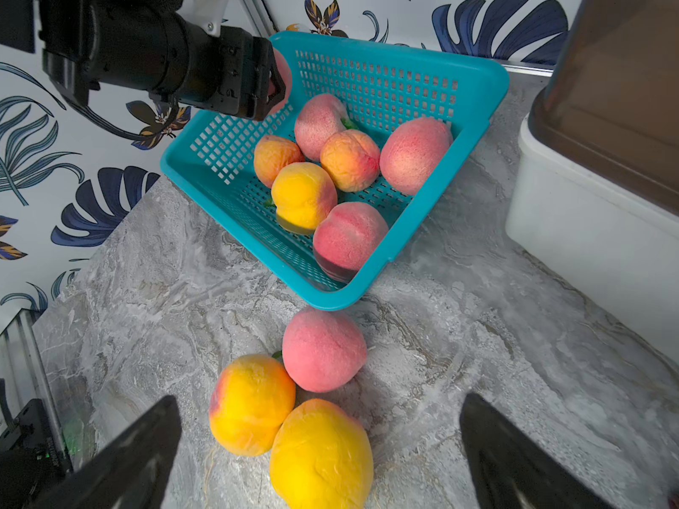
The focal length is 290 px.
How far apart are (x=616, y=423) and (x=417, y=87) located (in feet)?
1.08

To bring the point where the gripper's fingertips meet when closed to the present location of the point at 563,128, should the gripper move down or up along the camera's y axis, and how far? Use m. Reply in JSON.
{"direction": "up", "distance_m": 0.117}

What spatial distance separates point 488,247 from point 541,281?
53 mm

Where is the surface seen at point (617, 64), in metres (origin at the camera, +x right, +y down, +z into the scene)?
(0.129, -0.083, 0.139)

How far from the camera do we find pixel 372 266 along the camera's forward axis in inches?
8.68

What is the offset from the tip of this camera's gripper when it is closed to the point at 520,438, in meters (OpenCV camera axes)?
(0.051, -0.005, -0.019)

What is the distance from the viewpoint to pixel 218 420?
0.24 meters

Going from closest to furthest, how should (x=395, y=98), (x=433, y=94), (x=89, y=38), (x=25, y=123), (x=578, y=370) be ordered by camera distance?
1. (x=89, y=38)
2. (x=578, y=370)
3. (x=433, y=94)
4. (x=395, y=98)
5. (x=25, y=123)

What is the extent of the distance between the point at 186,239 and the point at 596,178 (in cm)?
48.5

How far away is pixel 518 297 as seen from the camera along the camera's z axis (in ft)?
0.91

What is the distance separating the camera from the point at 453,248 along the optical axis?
0.31 meters

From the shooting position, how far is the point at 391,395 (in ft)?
0.91

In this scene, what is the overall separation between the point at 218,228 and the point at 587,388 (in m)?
0.46

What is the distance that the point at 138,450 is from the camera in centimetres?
7.1

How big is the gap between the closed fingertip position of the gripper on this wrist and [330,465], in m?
0.14

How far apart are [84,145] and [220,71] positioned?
40.3 cm

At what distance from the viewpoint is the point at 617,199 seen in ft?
0.54

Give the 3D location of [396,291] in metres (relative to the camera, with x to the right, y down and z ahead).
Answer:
(0.060, 0.037, 0.314)

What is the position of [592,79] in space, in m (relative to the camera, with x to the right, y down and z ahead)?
(0.128, -0.083, 0.151)

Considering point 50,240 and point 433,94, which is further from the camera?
point 50,240

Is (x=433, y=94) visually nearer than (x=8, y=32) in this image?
No

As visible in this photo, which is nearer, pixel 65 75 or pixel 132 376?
pixel 65 75

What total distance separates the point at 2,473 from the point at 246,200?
1.362 feet

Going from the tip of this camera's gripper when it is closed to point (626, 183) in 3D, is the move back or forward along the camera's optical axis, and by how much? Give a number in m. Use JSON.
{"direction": "forward", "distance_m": 0.061}

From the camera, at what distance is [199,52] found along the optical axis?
0.25m

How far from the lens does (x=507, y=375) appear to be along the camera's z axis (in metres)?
0.26

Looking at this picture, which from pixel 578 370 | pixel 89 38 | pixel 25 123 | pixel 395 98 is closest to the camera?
pixel 89 38
